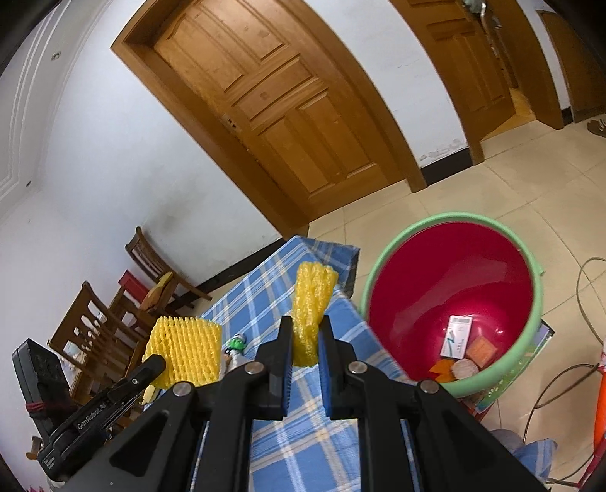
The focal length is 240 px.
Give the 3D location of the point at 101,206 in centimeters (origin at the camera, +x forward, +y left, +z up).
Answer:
(152.4, 177.9, 38.9)

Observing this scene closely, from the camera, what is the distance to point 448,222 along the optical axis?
11.50 inches

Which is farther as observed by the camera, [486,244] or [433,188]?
[433,188]

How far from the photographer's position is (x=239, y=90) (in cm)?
121.3

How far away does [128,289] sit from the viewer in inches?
75.78

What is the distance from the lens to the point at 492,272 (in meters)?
0.28

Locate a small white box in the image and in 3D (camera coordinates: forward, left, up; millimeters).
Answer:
[457,336], at (363, -300, -169)

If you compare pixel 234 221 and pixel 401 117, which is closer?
pixel 401 117

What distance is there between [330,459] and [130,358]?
1.25 m

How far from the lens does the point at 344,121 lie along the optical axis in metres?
1.27

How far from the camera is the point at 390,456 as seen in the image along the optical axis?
0.121 ft

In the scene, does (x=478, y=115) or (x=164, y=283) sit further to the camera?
(x=164, y=283)

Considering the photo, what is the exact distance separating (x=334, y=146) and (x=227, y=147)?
2.159ft

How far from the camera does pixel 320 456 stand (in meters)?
0.16

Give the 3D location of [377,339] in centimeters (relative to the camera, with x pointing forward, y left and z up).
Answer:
(23.0, -7.9, -9.9)

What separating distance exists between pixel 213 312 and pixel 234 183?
3.433ft

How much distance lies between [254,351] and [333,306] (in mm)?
141

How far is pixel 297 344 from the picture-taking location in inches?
4.12
